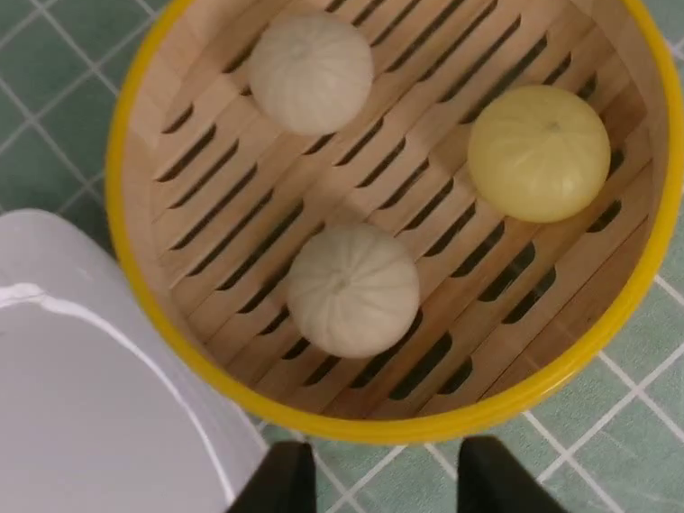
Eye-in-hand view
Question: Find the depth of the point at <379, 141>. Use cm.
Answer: 35.8

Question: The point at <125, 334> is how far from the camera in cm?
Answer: 36.1

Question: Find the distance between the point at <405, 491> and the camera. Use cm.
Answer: 34.0

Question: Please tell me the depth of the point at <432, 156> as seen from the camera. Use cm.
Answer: 35.2

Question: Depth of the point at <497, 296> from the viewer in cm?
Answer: 33.2

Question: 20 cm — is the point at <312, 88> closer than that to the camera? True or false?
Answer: false

